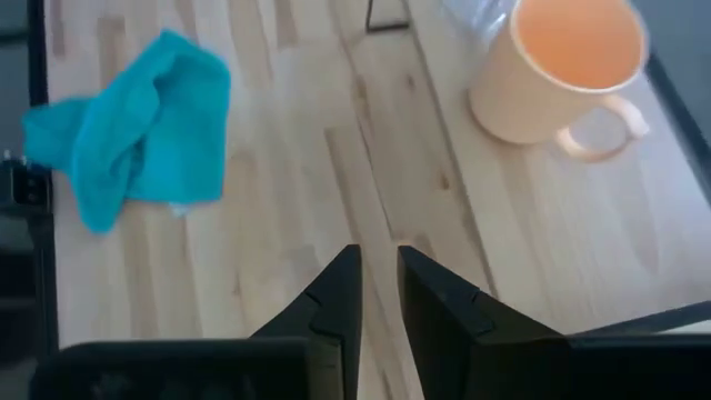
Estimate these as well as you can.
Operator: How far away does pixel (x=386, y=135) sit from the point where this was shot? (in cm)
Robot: Approximately 45.4 cm.
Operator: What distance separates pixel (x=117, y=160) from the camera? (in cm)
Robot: Approximately 39.8 cm.
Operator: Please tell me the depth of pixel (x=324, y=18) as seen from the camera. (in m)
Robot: Approximately 0.497 m.
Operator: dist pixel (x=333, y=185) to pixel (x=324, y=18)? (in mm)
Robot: Approximately 241 mm.
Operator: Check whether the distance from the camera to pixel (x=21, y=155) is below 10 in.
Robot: No.
